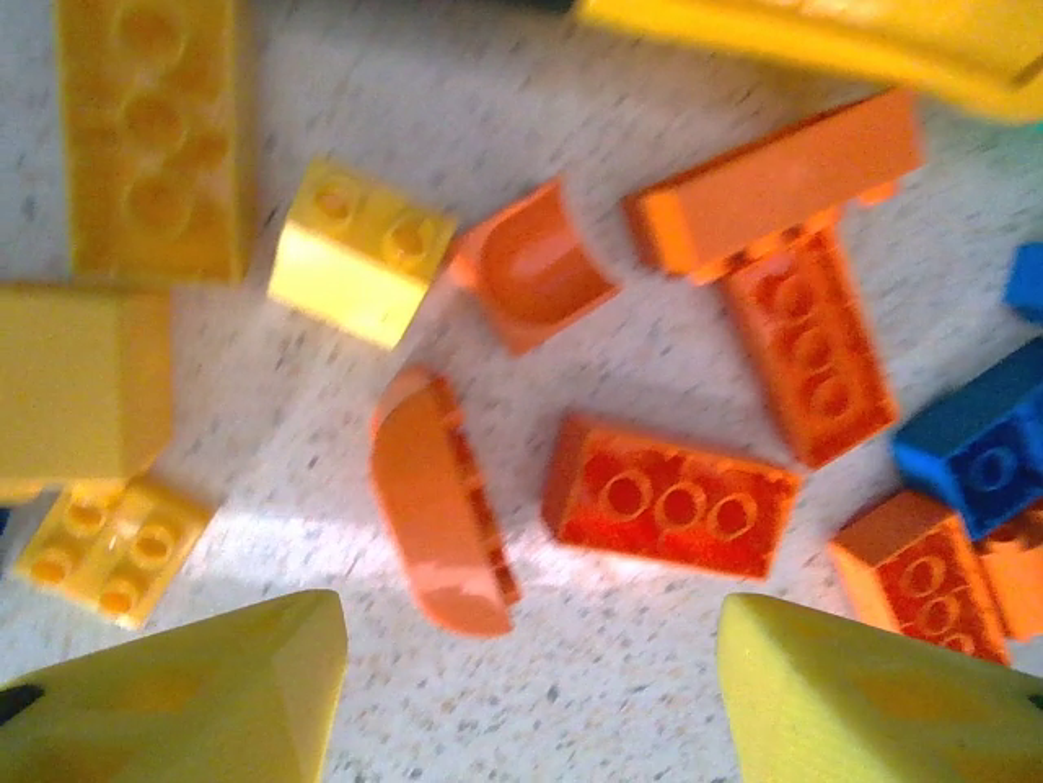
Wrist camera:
- If the items were listed from top to bottom as they appear in the image, would the yellow plastic brick at pixel (360, 253) come before the orange lego at pixel (628, 490)? Return JSON.
- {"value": "yes"}
- Keeping the blue lego at pixel (968, 449) visible while masking the orange lego at pixel (628, 490), from which side of the image should a card slide in: left or right? Return JSON.
- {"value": "left"}
- In top-left-origin pixel coordinates, would checking whether the y of the blue lego at pixel (968, 449) is below the y of the yellow plastic brick at pixel (360, 253) numerically return true? Return JSON.
- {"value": "no"}
- Suppose a detector swapped the horizontal pixel positions of the blue lego at pixel (968, 449) and the yellow plastic brick at pixel (360, 253), with x growing rightward. Would the x-value it gives the yellow plastic brick at pixel (360, 253) be too large or too small? Return JSON.
- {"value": "too large"}
- If a detector's box slid from the yellow plastic brick at pixel (360, 253) onto the orange lego at pixel (628, 490) by mistake, did it slide left or right? Return JSON.
- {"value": "right"}
